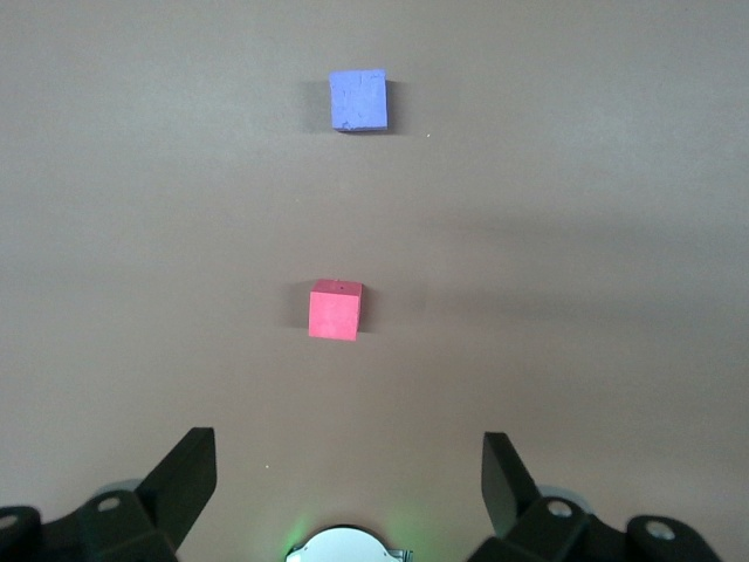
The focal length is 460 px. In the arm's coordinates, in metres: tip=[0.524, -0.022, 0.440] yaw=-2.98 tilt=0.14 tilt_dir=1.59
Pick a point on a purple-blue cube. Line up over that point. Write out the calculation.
Purple-blue cube: pixel (357, 90)
Spot straight below the gripper: (377, 256)
Gap right in the image ≈ -0.016 m
Gap up in the image ≈ 0.194 m
Image right, in the arm's axes = (cos(yaw), sin(yaw)) = (cos(-2.98), sin(-2.98)) = (-0.987, -0.161)
Image up, in the arm's axes = (-sin(yaw), cos(yaw)) = (0.161, -0.987)
Move = gap right × image right + gap up × image up = -0.016 × (-0.987, -0.161) + 0.194 × (0.161, -0.987) = (0.047, -0.189) m
New position = tip + move = (0.524, -0.022) + (0.047, -0.189) = (0.571, -0.211) m
Length of the move = √(0.047² + (-0.189)²) = 0.195 m
Lined up to begin with (within 0.02 m)? 0.195 ≥ 0.02, so no
